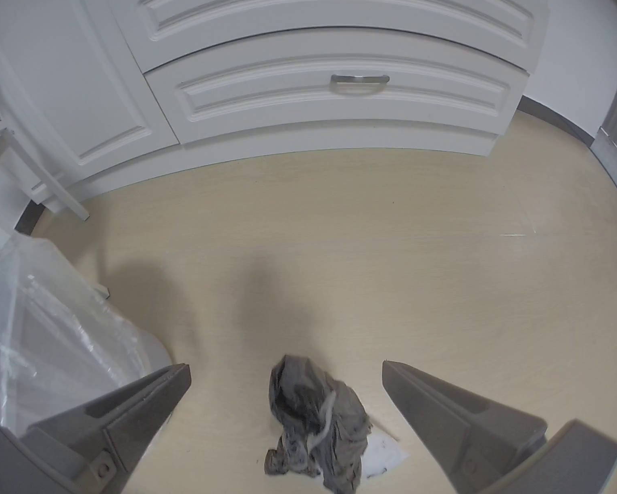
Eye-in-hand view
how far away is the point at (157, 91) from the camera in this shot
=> About 29.4 cm from the camera.
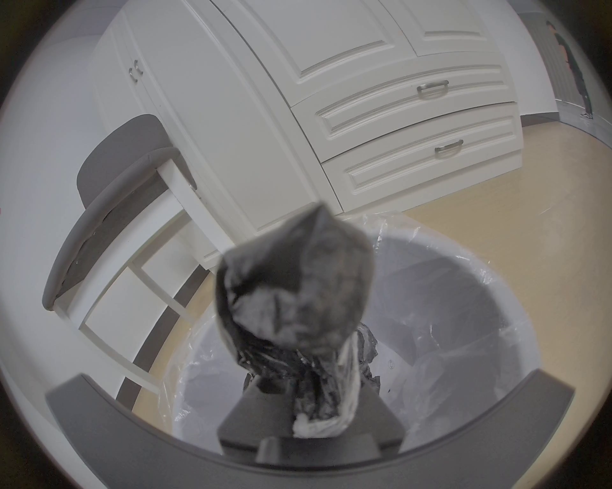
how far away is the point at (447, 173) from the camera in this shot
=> About 40.6 cm from the camera.
